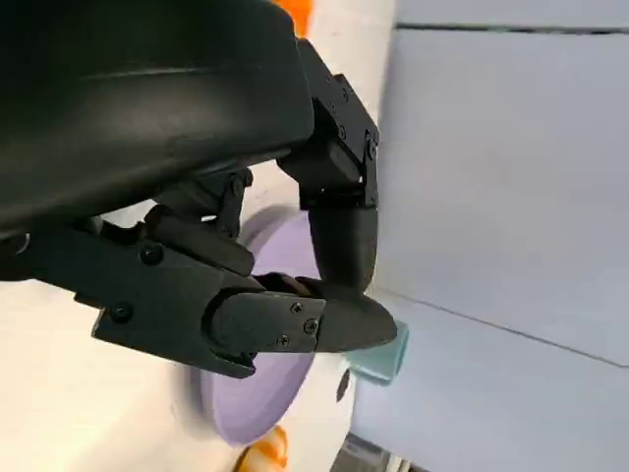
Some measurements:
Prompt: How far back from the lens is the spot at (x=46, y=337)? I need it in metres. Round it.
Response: 0.16 metres, roughly.

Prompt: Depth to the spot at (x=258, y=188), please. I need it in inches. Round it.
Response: Looks like 11 inches.

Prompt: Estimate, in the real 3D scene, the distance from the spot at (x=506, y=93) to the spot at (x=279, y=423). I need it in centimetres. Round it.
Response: I'd say 48 centimetres.

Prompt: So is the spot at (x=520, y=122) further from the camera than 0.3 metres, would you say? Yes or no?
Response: yes

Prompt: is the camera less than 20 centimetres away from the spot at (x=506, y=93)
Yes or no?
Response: no

